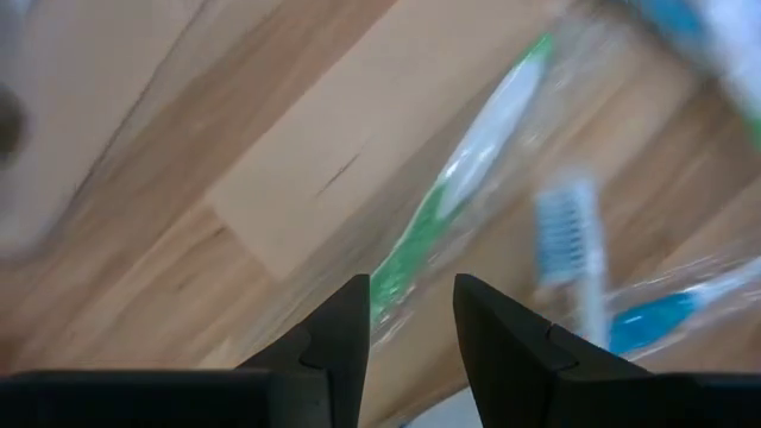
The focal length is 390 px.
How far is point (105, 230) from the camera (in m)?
0.141
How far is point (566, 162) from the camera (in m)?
0.132
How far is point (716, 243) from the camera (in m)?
0.130
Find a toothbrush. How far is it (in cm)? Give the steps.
Position in the image: (460, 177)
Edge pixels: (444, 169), (476, 190)
Size in pixels = √((476 − 444)² + (190 − 169)²) = 38 px
Real size ≈ 1.3 cm
Distance from the camera = focal length × real size ÷ size in pixels = 390 × 1.3 ÷ 38 = 13.3 cm
